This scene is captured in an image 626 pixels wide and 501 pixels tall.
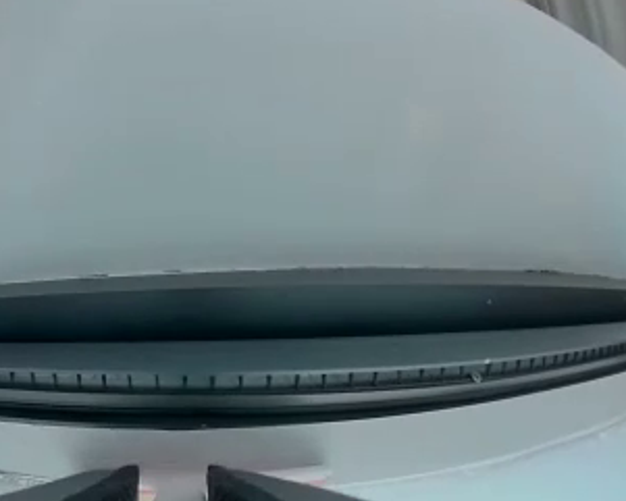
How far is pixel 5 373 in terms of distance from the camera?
106 millimetres

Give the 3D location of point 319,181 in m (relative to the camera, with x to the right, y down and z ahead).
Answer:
(0.005, -0.048, 0.235)

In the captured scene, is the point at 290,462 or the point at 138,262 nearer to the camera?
the point at 290,462

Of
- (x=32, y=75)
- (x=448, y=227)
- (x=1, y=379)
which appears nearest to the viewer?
(x=1, y=379)

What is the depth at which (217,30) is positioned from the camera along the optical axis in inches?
7.82

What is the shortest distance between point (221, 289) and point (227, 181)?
0.256 ft

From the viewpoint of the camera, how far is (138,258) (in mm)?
200

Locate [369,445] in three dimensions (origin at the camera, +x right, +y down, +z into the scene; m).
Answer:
(0.040, 0.110, 0.171)

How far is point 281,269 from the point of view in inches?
9.21

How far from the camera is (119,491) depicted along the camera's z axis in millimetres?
67

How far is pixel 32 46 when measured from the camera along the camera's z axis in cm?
15.5

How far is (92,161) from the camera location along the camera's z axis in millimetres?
181

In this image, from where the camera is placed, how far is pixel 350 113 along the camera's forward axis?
236 millimetres

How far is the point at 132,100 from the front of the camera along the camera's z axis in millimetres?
186

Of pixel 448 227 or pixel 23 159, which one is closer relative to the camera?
pixel 23 159

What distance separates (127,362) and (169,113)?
0.551 feet

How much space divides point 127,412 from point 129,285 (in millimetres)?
85

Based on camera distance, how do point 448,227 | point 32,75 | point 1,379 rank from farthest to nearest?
point 448,227 → point 32,75 → point 1,379

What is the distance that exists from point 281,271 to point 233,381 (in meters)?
0.096

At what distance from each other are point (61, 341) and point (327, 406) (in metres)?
0.171

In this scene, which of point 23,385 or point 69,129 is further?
point 69,129

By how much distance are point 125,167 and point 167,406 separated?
163mm

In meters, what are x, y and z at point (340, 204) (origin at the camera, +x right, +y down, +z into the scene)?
(0.020, -0.033, 0.242)
